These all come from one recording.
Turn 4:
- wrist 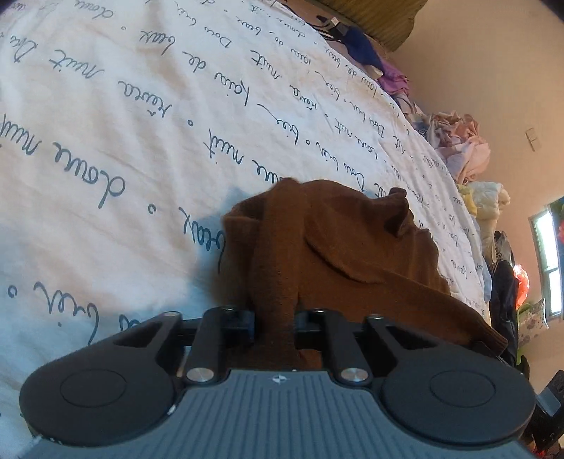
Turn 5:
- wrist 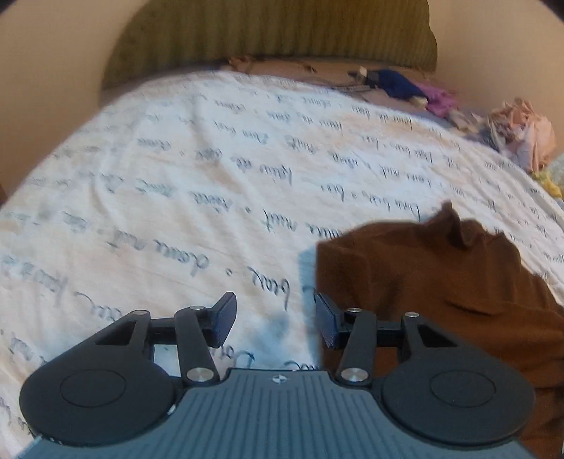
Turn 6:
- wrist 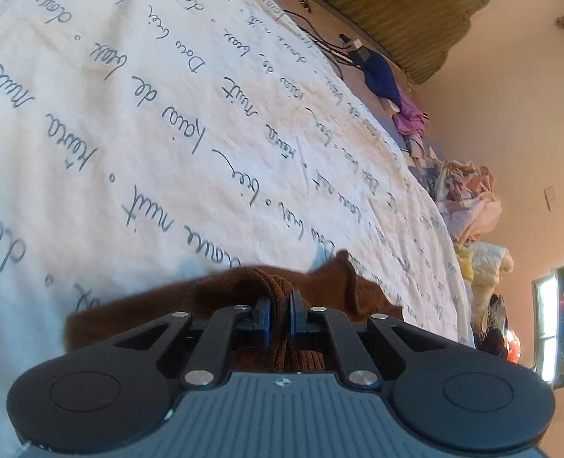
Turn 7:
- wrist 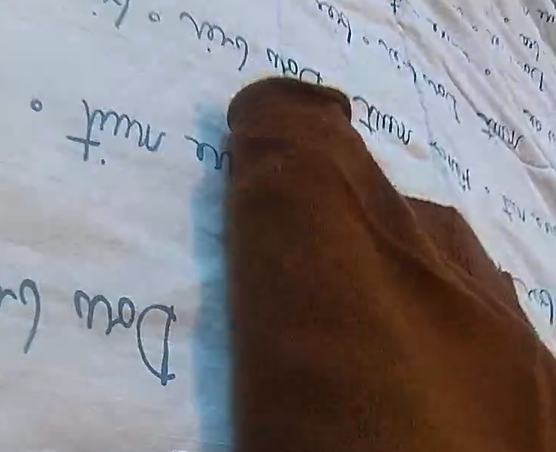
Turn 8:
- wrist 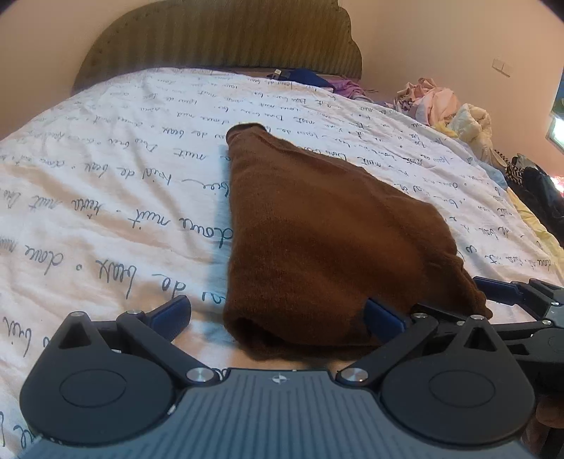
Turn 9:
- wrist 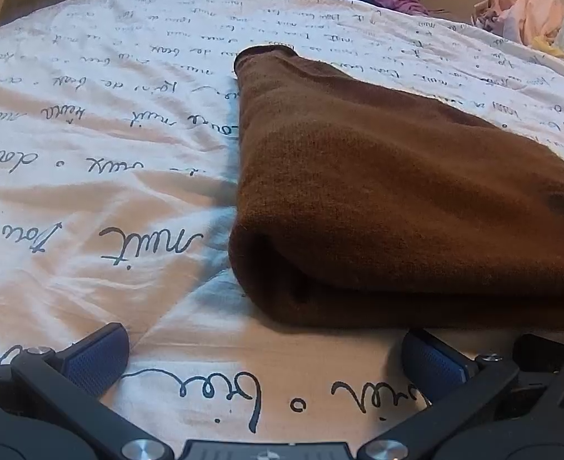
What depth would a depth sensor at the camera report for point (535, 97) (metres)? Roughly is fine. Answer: 0.49 meters or so.
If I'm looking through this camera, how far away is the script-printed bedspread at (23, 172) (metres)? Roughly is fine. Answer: Roughly 0.20 meters from the viewpoint.
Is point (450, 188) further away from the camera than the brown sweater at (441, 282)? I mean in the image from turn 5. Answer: Yes.
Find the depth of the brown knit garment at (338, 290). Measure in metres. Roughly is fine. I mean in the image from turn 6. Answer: 0.25 meters, roughly.
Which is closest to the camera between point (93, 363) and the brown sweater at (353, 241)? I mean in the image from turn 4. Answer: Point (93, 363) sits closer.
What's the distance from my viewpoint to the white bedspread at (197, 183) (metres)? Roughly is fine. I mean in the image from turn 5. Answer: It's about 0.26 meters away.
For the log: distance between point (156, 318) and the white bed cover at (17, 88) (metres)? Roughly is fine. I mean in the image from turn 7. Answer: My estimate is 0.09 meters.
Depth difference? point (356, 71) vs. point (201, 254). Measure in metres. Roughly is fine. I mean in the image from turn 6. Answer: Roughly 0.52 meters.
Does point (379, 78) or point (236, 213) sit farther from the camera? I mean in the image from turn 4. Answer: Probably point (379, 78).
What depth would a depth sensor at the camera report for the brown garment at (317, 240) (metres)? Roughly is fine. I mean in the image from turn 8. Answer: Its depth is about 0.16 meters.
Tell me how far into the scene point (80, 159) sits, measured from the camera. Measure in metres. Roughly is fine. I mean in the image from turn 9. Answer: It's roughly 0.22 meters from the lens.
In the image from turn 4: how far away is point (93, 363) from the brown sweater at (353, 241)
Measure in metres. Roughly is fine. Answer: Approximately 0.22 meters.
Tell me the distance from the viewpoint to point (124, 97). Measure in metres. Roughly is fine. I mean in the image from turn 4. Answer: Close to 0.13 meters.
